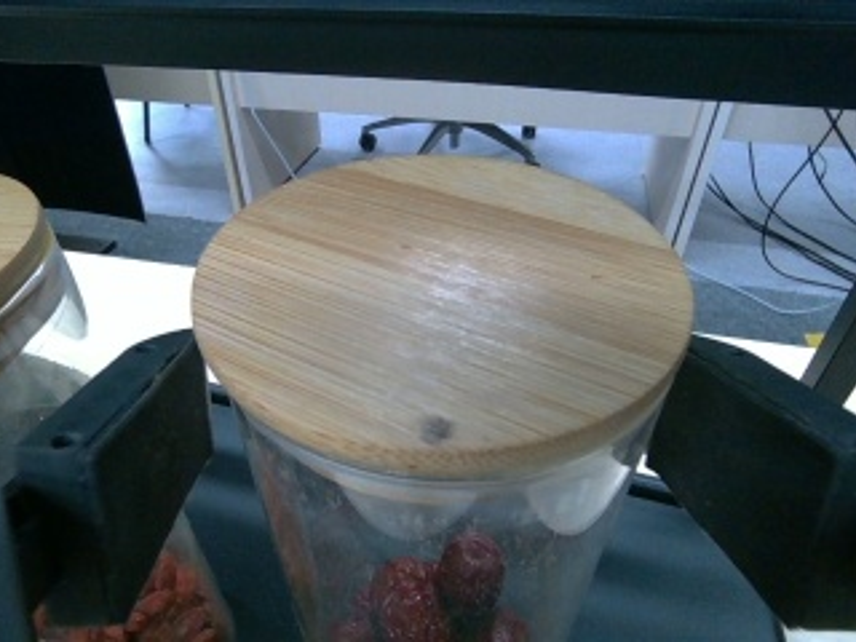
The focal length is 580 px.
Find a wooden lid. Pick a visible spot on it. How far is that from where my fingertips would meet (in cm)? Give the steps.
Where the fingertips would meet: at (422, 355), depth ≈ 11.2 cm
Wooden lid: at (442, 300), depth ≈ 6.5 cm
Ahead = object depth − fingertip depth = 6.5 − 11.2 = -4.7 cm
Right of the fingertips ≈ -0.1 cm
Down from the fingertips ≈ -0.9 cm
Total distance = √(ahead² + right² + down²) = √((-4.7)² + (-0.1)² + (-0.9)²) = 4.8 cm
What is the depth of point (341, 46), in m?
0.155
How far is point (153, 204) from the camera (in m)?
1.829
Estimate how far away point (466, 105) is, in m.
1.463
